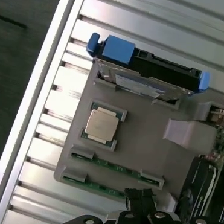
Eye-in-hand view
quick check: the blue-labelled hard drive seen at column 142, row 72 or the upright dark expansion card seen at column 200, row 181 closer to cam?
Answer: the blue-labelled hard drive
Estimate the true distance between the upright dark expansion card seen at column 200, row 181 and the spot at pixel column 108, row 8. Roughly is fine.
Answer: 12 inches
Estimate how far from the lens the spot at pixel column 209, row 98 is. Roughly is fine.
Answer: 14 inches
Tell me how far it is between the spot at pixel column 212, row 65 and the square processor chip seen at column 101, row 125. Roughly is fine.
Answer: 8 inches
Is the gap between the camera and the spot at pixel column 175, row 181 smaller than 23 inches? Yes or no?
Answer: yes
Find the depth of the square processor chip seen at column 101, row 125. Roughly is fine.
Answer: 14 inches
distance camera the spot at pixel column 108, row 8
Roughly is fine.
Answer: 15 inches
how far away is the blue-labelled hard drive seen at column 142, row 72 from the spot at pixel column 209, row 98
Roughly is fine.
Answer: 8 inches
